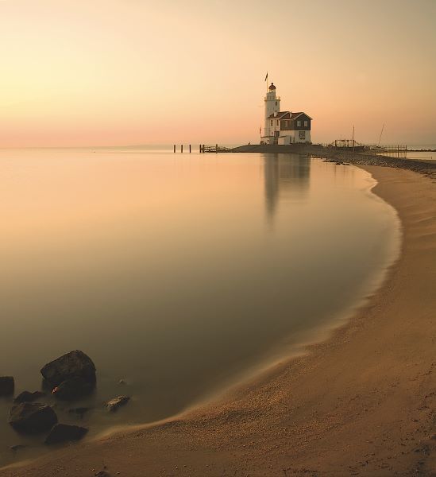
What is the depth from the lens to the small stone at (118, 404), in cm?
540.6
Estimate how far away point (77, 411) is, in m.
5.26
